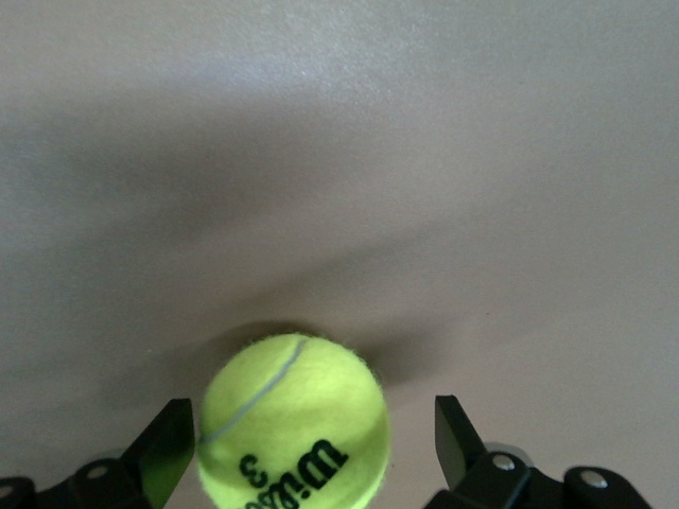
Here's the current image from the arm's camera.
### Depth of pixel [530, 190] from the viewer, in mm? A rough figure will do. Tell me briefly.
Estimated at 163 mm.

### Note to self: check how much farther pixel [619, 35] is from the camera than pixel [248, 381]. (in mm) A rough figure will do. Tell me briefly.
22 mm behind.

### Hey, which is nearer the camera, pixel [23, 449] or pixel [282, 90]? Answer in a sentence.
Pixel [282, 90] is nearer.

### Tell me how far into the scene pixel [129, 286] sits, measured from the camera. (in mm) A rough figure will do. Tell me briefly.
Roughly 145 mm from the viewpoint.

